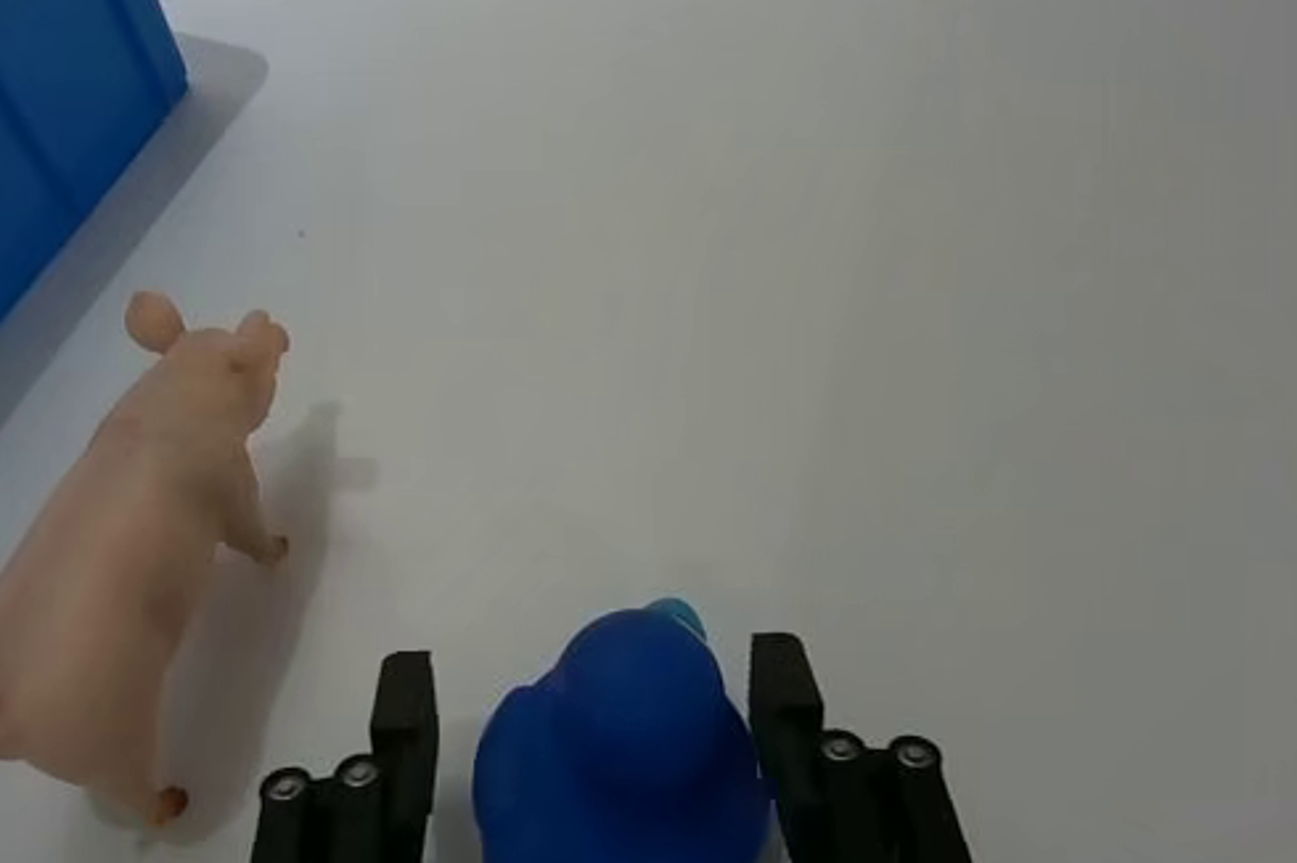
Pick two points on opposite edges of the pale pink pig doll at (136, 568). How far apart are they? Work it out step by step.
Actual span ≈ 8.4 cm
Endpoints: (51, 777), (237, 324)
Span in pixels = √((237 - 51)² + (777 - 324)²) = 490 px
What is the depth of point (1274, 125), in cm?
26.7
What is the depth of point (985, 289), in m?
0.24
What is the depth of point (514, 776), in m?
0.16
